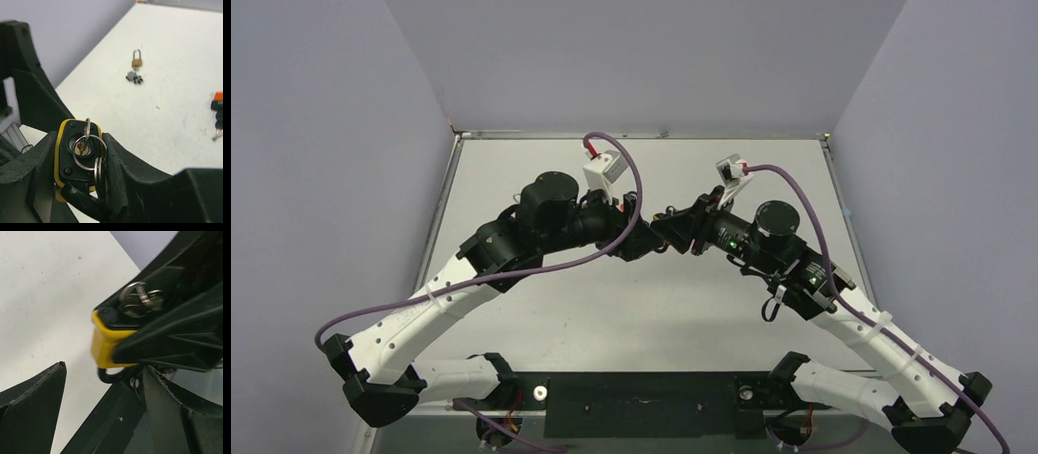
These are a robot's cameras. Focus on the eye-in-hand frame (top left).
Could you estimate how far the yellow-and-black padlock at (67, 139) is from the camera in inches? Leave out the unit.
4.9
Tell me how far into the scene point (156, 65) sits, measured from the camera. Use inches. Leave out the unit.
24.9
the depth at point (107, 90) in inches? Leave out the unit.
26.0
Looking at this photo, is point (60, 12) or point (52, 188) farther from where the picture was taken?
point (60, 12)
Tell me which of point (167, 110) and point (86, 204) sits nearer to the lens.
point (86, 204)
